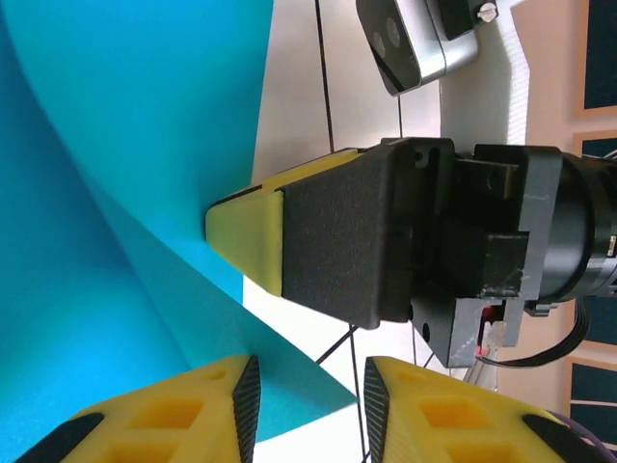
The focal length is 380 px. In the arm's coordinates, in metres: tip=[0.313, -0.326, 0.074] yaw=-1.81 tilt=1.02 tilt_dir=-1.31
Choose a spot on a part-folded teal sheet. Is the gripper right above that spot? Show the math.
Part-folded teal sheet: pixel (131, 96)
Going straight down, the gripper lands at: (175, 334)
Error right in the image ~ -0.008 m
Error up in the image ~ 0.076 m
Image right, in the arm's axes = (cos(yaw), sin(yaw)) = (cos(-1.81), sin(-1.81)) = (-0.237, -0.972)
Image up, in the arm's axes = (-sin(yaw), cos(yaw)) = (0.972, -0.237)
Move = error right * image right + error up * image up = -0.008 * (-0.237, -0.972) + 0.076 * (0.972, -0.237) = (0.076, -0.010) m
Goal = tip + move = (0.313, -0.326) + (0.076, -0.010) = (0.389, -0.336) m
Distance to move = sqrt(0.076**2 + (-0.010)**2) = 0.077 m
Lined up (within 0.02 m)? 0.077 >= 0.02, so no
